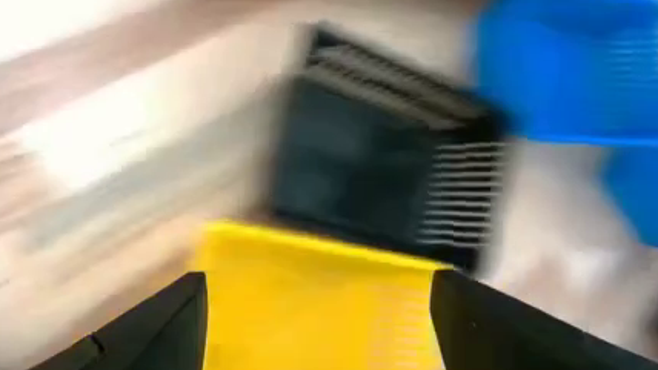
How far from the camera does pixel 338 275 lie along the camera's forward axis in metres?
0.317

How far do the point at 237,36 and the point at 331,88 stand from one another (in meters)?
0.070

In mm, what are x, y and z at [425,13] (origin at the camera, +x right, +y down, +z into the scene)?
(69, -126, 380)

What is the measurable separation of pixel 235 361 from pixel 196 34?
0.653 ft

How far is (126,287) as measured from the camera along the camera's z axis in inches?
10.66

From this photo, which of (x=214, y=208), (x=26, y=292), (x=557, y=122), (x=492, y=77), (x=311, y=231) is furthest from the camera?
(x=557, y=122)

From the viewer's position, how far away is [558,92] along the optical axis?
0.445m

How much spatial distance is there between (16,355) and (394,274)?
0.224 meters

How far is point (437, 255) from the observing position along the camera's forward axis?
13.94 inches

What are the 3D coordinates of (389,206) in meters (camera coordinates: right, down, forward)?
(0.042, 0.015, 0.358)

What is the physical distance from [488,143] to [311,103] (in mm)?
122

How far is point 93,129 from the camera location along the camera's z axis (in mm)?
265

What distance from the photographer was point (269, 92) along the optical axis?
0.317m

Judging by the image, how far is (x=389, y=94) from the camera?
1.101 ft

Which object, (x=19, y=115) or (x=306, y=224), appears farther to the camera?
(x=306, y=224)

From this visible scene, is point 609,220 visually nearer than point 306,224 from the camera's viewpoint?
No

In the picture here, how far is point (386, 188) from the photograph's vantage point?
0.357m

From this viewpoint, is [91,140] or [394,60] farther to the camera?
[394,60]

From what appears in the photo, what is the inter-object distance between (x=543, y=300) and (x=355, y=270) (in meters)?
0.199

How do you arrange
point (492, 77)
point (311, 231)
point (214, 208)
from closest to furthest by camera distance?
point (214, 208) → point (311, 231) → point (492, 77)

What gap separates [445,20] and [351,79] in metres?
0.114

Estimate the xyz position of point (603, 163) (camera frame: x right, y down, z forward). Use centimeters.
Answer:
(24.2, -1.8, 47.1)

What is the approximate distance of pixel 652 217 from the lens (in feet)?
1.518
